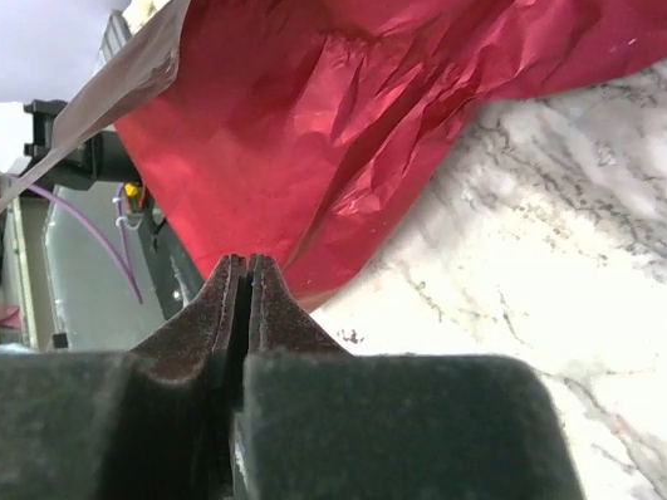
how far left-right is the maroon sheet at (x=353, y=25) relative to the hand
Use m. 0.043 meters right
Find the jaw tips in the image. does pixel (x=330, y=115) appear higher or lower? higher
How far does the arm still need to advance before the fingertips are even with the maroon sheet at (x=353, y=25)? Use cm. 12.3 centimeters
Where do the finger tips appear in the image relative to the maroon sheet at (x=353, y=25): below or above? below
